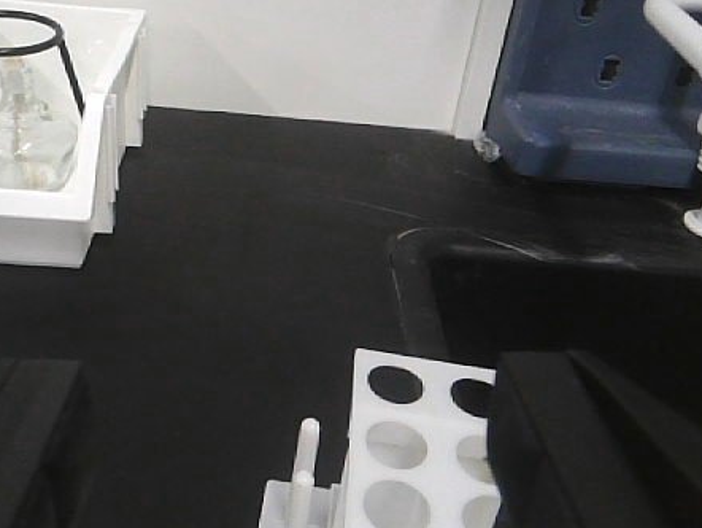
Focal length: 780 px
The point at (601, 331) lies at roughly 21.3 inches from the camera.
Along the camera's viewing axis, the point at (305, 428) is 13.2 inches out.
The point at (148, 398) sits 16.9 inches from the camera.
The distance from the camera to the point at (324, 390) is 17.9 inches.
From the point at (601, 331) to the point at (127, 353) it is 12.1 inches.
